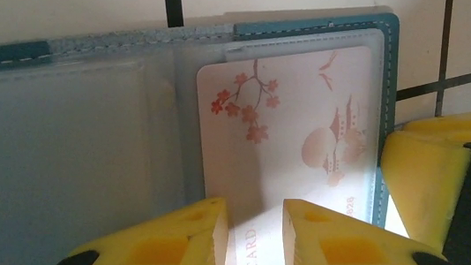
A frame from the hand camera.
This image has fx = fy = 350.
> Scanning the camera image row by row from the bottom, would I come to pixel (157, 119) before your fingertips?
No.
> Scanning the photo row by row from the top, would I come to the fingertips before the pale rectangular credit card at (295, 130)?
No.
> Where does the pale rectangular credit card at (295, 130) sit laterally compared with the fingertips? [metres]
0.012 m to the right.
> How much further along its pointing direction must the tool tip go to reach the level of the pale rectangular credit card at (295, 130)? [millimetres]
~20 mm.
